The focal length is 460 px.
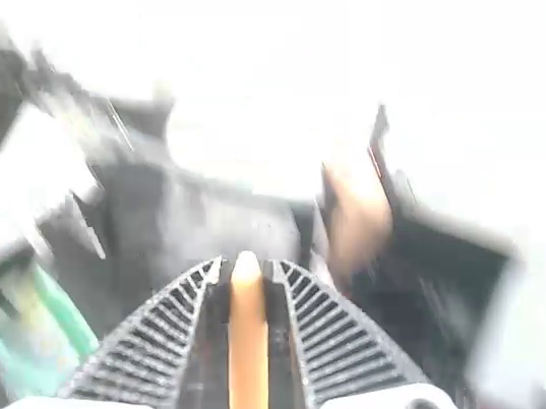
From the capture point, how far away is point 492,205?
0.86 meters

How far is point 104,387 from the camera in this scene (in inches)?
3.27

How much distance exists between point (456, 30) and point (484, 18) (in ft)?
0.15

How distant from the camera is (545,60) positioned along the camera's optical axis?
0.73 meters

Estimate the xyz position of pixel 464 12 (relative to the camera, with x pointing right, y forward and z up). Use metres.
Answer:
(0.319, 0.760, 0.320)

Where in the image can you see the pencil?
(249, 346)

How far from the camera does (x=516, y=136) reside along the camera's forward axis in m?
0.80

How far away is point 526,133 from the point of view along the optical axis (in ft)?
2.59

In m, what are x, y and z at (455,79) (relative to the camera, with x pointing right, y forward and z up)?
(0.320, 0.803, 0.219)

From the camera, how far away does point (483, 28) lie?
755mm

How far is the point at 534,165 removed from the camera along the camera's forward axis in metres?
0.81

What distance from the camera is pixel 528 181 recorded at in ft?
2.69

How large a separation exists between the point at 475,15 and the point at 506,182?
298 mm
